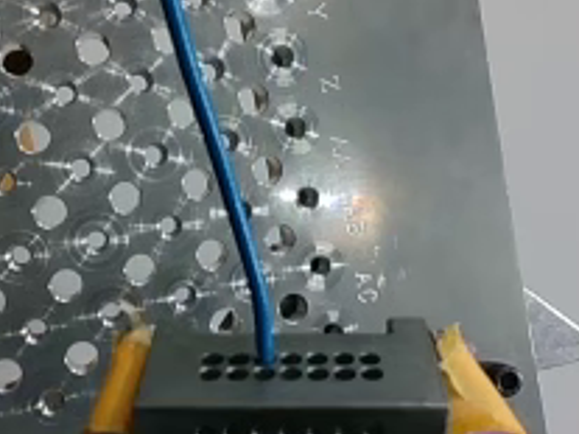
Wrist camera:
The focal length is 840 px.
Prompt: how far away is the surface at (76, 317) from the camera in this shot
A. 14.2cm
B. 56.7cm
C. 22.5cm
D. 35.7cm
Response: C

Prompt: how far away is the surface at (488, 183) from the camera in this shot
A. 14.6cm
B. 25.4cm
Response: B

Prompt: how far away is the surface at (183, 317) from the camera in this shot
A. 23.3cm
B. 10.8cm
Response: A

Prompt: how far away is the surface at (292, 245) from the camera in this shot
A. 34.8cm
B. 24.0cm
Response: B

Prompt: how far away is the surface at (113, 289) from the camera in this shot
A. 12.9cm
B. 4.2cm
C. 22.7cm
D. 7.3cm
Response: C

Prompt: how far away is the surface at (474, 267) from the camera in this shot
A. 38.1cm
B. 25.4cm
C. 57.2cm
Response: B

